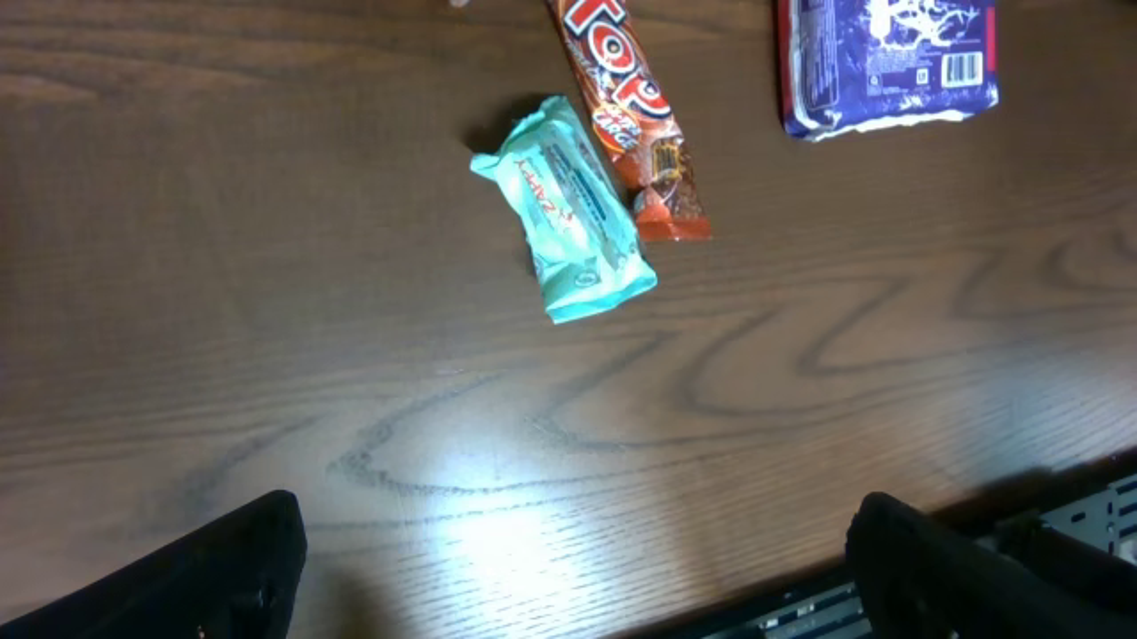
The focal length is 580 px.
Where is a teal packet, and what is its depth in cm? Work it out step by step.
Position in the image: (594, 272)
Edge pixels: (515, 126), (612, 308)
Apparent size = √((612 - 515)² + (308 - 126)²) = 206 px
True size ≈ 11.2 cm
Depth = focal length × true size / apparent size = 580 × 11.2 / 206 = 31.5 cm
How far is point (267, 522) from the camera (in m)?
0.091
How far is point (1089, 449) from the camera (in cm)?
49.6
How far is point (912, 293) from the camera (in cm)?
42.7
